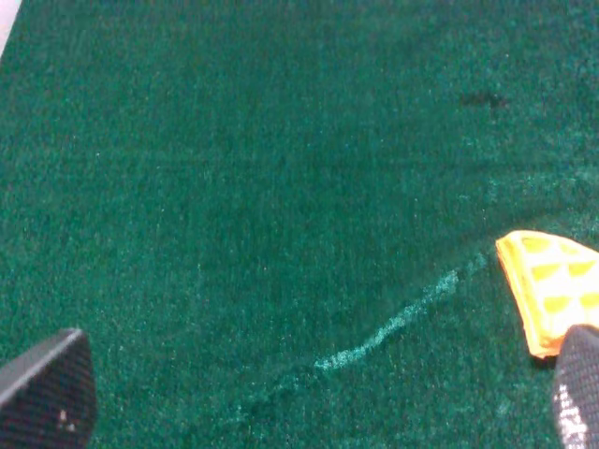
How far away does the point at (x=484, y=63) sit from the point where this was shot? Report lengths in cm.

51.7

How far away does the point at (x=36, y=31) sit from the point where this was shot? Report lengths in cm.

52.3

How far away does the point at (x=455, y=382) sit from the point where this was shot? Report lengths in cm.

36.3

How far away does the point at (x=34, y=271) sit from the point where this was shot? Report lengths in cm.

39.8

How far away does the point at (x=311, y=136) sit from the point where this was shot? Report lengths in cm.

46.7

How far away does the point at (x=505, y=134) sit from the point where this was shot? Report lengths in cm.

47.3

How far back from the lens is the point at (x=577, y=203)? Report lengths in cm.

43.7

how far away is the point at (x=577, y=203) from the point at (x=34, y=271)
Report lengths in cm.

40.0

